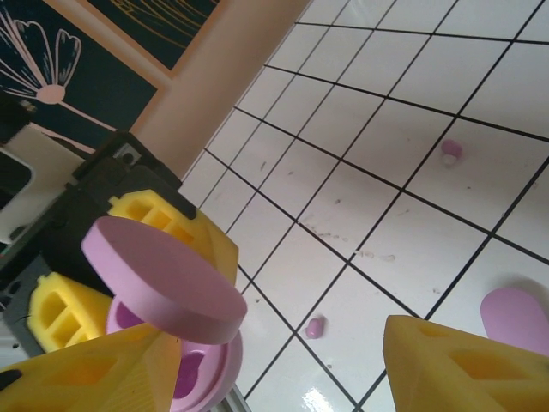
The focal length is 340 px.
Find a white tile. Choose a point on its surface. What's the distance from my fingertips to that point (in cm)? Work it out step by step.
Where the fingertips would meet: pixel (281, 334), depth: about 9.3 cm
White tile: pixel (477, 189), depth: about 32.6 cm
Ahead = object depth - fingertip depth = 32.6 - 9.3 = 23.3 cm
Right of the fingertips: about 19.5 cm
Down from the fingertips: about -5.4 cm
Distance = sqrt(ahead^2 + right^2 + down^2) = sqrt(23.3^2 + 19.5^2 + (-5.4)^2) = 30.9 cm
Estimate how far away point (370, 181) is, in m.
0.404
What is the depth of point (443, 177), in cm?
35.0
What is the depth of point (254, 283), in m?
0.451
